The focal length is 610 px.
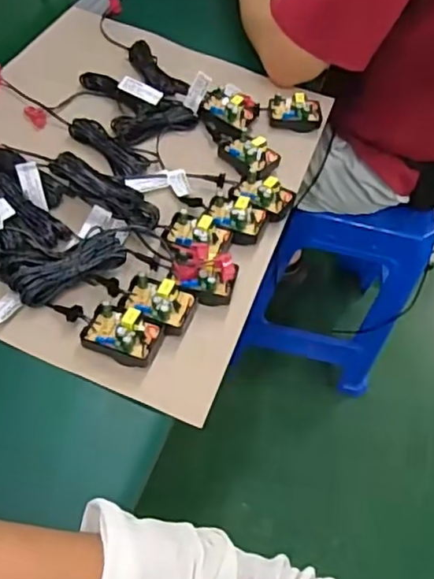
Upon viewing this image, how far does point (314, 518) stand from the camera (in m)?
1.208

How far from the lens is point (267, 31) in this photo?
78.6 centimetres

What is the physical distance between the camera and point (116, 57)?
29.13 inches

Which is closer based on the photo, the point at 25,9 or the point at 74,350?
the point at 74,350

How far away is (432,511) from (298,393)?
0.385 metres

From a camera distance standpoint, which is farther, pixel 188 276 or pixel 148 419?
pixel 188 276

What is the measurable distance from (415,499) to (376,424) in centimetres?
18.7

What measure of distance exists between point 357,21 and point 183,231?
34.4 cm

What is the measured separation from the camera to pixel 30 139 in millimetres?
627

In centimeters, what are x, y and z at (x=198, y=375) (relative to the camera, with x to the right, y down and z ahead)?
(-1.5, 6.8, 48.0)

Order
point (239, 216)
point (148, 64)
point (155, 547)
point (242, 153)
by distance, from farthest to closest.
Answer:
point (148, 64)
point (242, 153)
point (239, 216)
point (155, 547)

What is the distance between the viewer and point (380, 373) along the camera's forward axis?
1584 millimetres

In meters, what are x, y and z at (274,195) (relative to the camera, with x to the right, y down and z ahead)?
(0.055, -0.091, 0.600)

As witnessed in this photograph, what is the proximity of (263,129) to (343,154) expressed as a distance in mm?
322

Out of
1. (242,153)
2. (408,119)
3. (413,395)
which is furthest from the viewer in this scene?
(413,395)

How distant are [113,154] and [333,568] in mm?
925

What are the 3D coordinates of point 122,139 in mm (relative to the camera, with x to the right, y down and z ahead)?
(-101, -160, 640)

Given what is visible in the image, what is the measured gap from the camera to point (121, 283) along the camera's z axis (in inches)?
20.17

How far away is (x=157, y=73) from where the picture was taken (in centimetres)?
72.2

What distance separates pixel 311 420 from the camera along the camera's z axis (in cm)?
153.0

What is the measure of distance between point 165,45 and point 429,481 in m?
1.151

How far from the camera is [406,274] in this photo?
1217 millimetres

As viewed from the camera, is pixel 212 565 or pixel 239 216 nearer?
pixel 212 565
